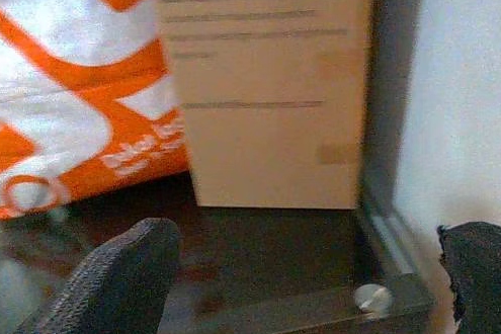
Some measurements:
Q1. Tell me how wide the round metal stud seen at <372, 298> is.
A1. approximately 32 millimetres

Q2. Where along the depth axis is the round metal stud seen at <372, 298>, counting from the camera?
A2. approximately 354 millimetres

